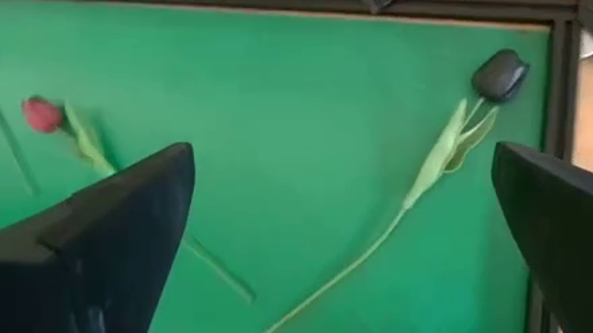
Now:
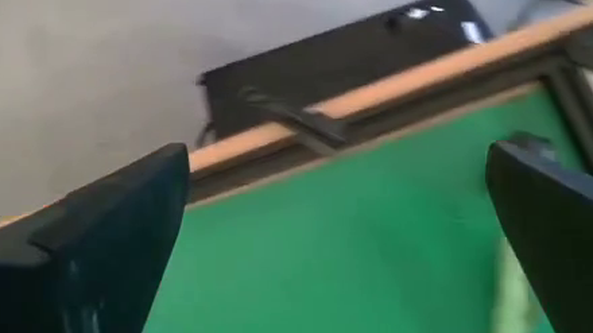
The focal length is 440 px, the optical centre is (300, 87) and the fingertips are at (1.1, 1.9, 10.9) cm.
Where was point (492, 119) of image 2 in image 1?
[500, 37]
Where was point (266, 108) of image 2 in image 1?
out of view
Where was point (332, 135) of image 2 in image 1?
[381, 1]
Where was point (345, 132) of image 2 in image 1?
[392, 2]
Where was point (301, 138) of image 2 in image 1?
out of view
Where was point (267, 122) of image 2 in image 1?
out of view
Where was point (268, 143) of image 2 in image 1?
out of view
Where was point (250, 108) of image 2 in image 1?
out of view
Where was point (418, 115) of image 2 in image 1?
[450, 12]
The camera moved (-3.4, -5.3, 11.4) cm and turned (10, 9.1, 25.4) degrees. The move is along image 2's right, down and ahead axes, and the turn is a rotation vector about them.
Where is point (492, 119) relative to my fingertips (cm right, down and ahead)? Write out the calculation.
Same point in image 1: (500, 37)
Lens distortion: small
With the camera's turn undone = (500, 37) rotated by (-10, -9.1, -25.4) degrees = (399, 52)
Parallax in x = 399 - 492 = -93 px
Pixels from centre = 399 - 300 = 99 px
Depth = (focal length · move right - pixels from centre · move ahead) / parallax = (440 · (-3.4) - 99 · 11.4) / (-93) = (-1496 - 1128.6) / (-93) = -2624.6 / (-93) = 28.2 cm
Right of the camera ≈ 12.5 cm
Down from the camera ≈ 2.0 cm
From the fingertips = (right, down, depth) - fingertips = (12.5, 2.0, 28.2) - (1.1, 1.9, 10.9) = (11.4, 0.1, 17.3) cm
Would the fingertips close on that exact spot? no
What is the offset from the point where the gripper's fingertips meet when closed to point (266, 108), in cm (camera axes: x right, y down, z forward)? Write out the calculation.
Same point in image 1: out of view, so can't triangulate
Estimated depth ≈ 28.9 cm
Right of the camera = (x - centre x) · depth / focal length = (266 - 300) · 28.9 / 440 = -2.2 cm
Down from the camera = (y - centre y) · depth / focal length = (108 - 87) · 28.9 / 440 = 1.4 cm
From the fingertips = (right, down, depth) - fingertips = (-2.2, 1.4, 28.9) - (1.1, 1.9, 10.9) = (-3.3, -0.5, 18.0) cm
Would the fingertips close on that exact spot? no
